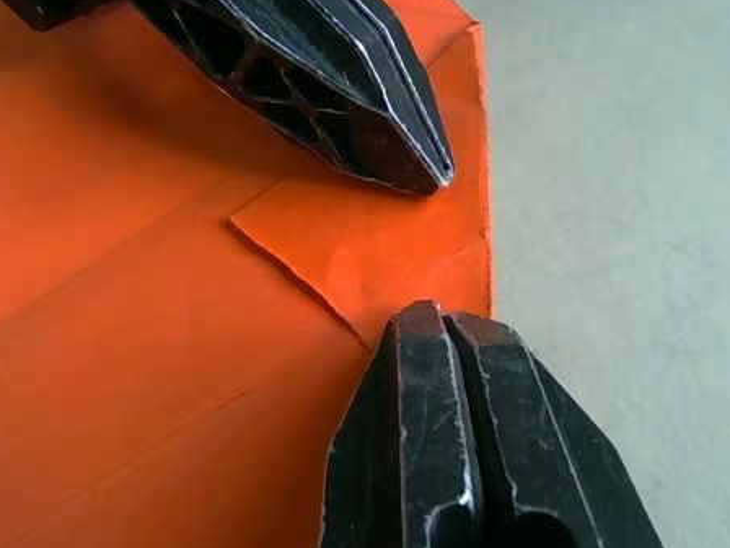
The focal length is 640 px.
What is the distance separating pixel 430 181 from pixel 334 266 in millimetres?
23

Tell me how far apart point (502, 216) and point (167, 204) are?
62 millimetres

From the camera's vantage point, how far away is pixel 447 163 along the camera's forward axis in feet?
0.38

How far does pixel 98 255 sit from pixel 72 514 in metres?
0.04

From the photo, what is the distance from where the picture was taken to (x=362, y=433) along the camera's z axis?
0.229 ft

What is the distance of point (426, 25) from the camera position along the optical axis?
141mm

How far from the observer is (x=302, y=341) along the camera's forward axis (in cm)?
10.4

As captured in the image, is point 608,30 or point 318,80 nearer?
point 318,80

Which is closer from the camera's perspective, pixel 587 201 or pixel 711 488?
pixel 711 488

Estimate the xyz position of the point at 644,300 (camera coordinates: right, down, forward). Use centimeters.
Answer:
(5.0, 0.5, 11.0)

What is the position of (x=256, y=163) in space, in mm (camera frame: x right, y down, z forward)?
(-21, -21, 123)

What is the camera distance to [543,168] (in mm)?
125

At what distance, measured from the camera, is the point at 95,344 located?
0.11m

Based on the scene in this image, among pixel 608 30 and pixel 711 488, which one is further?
pixel 608 30

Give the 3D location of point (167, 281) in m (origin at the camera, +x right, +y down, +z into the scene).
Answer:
(-0.033, 0.001, 0.110)

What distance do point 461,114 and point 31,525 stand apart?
103 millimetres

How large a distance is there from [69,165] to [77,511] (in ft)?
0.21

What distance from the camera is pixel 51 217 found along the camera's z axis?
0.384ft

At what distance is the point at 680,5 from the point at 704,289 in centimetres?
8.2

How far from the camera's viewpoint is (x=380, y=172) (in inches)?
4.57

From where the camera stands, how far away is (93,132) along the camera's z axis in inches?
4.97
